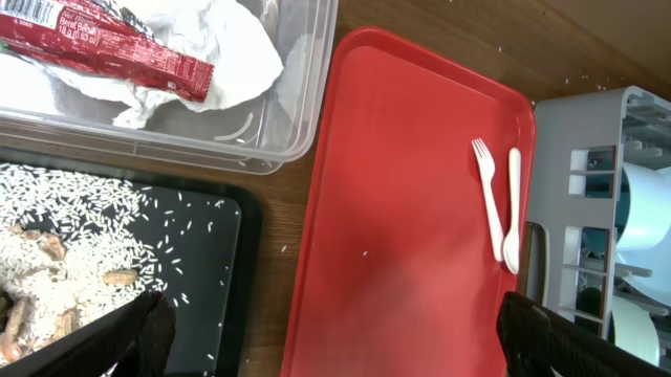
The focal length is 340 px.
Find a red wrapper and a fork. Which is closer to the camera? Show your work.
Red wrapper: pixel (61, 31), depth ~ 20.4 cm
Fork: pixel (485, 161), depth ~ 40.7 cm
Comparison: 20.4 < 40.7
Closer to the camera: red wrapper
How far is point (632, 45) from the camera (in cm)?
57.6
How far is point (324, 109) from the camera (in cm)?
32.1
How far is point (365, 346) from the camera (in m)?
0.347
